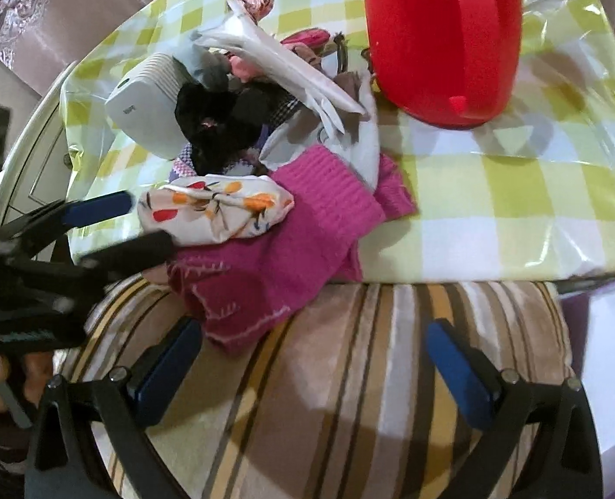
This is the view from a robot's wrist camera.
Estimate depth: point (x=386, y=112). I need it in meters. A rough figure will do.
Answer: The camera is 0.20 m from point (x=386, y=112).
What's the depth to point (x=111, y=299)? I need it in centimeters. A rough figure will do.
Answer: Close to 19 cm.
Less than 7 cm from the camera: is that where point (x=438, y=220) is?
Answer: No.
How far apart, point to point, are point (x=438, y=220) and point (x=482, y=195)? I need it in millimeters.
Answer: That's roughly 40 mm.
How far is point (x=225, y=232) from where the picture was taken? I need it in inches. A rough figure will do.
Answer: 6 in.
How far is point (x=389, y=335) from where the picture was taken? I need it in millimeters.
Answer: It's about 116 mm away.
